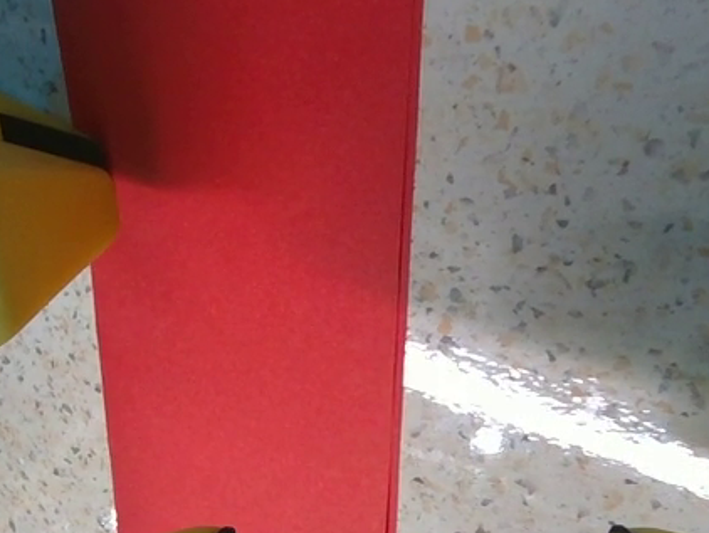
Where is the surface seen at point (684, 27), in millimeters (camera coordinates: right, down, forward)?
(47, -34, 92)

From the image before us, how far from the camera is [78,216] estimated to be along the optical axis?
0.138m

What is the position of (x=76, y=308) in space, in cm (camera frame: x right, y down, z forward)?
(-7.8, 1.2, 19.1)

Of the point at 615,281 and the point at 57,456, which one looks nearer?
the point at 615,281

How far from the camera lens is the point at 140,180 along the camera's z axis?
0.163 meters

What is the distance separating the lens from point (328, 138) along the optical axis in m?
0.130

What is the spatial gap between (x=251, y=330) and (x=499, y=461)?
64 millimetres

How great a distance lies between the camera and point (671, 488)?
0.107m

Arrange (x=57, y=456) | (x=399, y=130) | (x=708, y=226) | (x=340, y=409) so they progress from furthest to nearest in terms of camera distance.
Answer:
(x=57, y=456), (x=340, y=409), (x=399, y=130), (x=708, y=226)

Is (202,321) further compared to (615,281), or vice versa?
(202,321)

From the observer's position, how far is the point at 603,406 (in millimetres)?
110

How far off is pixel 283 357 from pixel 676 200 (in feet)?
0.295

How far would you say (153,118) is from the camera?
0.156 meters

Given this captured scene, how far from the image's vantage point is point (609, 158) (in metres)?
0.102

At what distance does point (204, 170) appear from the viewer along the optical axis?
15.1 centimetres

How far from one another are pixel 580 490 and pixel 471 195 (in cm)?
5.8

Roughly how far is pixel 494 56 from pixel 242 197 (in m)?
0.063

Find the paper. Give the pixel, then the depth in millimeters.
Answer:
(252, 242), 148 millimeters
